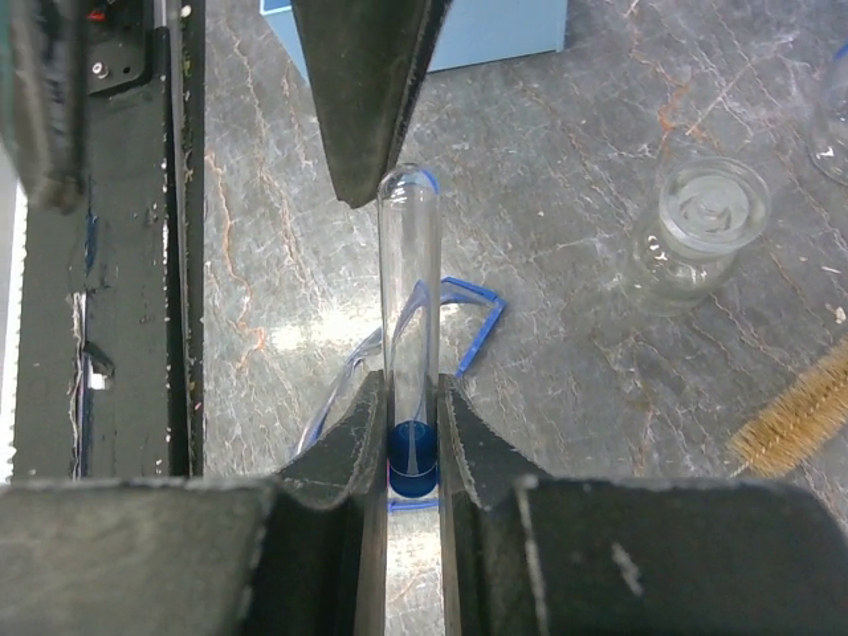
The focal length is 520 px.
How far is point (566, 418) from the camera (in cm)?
26.8
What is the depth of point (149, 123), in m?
0.376
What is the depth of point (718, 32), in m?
0.300
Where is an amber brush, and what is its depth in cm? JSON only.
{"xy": [790, 429], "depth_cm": 23.0}
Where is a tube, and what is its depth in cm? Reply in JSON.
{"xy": [407, 195], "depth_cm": 10.1}
